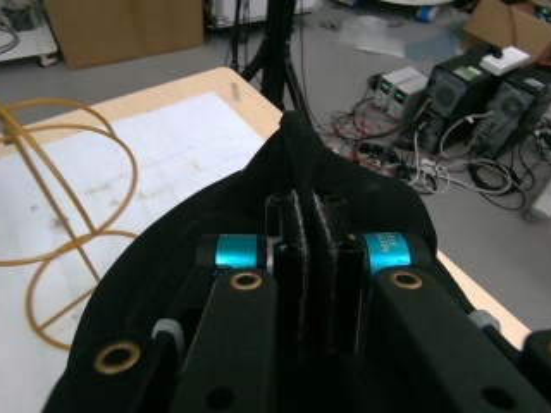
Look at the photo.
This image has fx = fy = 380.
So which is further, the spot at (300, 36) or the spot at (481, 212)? The spot at (300, 36).
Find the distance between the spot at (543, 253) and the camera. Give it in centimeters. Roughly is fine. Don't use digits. One hundred thirty-nine centimetres.
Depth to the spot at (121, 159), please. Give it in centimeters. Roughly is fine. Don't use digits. Fifty-nine centimetres.
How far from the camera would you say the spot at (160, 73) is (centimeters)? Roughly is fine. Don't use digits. One hundred ninety-two centimetres.
